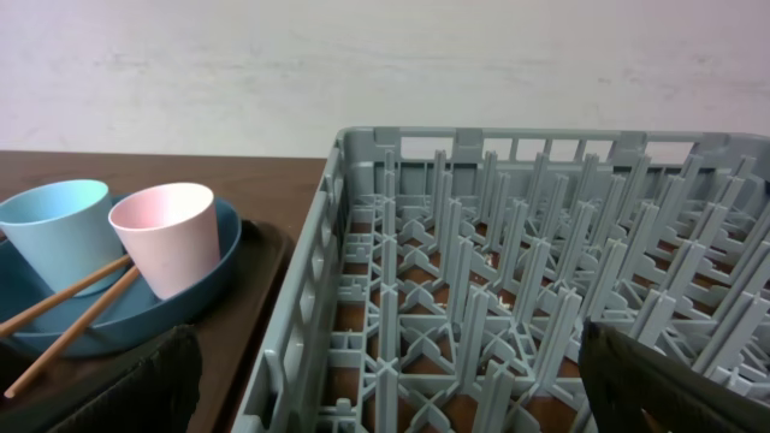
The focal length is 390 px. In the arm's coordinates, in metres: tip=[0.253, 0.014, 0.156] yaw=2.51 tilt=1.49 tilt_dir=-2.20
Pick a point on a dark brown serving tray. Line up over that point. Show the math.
Dark brown serving tray: at (231, 324)
Spot straight below the gripper: below the picture
Offset right in the picture ≈ -0.125 m
Offset up in the picture ≈ 0.164 m
Picture right, in the arm's axes = (cos(yaw), sin(yaw)) = (cos(2.51), sin(2.51)) = (-0.807, 0.590)
Picture up, in the arm's axes = (-sin(yaw), cos(yaw)) = (-0.590, -0.807)
Move = offset right × picture right + offset up × picture up = -0.125 × (-0.807, 0.590) + 0.164 × (-0.590, -0.807) = (0.004, -0.206) m
Goal = tip + move = (0.253, 0.014) + (0.004, -0.206) = (0.257, -0.192) m
Length of the move = √(0.004² + (-0.206)²) = 0.206 m
Lined up before moving (within 0.02 m)? 0.206 ≥ 0.02, so no
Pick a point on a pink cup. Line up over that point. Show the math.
Pink cup: at (159, 230)
Spot straight below the gripper: below the picture
Offset right in the picture ≈ -0.163 m
Offset up in the picture ≈ 0.172 m
Picture right, in the arm's axes = (cos(yaw), sin(yaw)) = (cos(2.51), sin(2.51)) = (-0.807, 0.590)
Picture up, in the arm's axes = (-sin(yaw), cos(yaw)) = (-0.590, -0.807)
Move = offset right × picture right + offset up × picture up = -0.163 × (-0.807, 0.590) + 0.172 × (-0.590, -0.807) = (0.030, -0.235) m
Goal = tip + move = (0.253, 0.014) + (0.030, -0.235) = (0.283, -0.221) m
Length of the move = √(0.030² + (-0.235)²) = 0.237 m
Lined up before moving (within 0.02 m)? 0.237 ≥ 0.02, so no
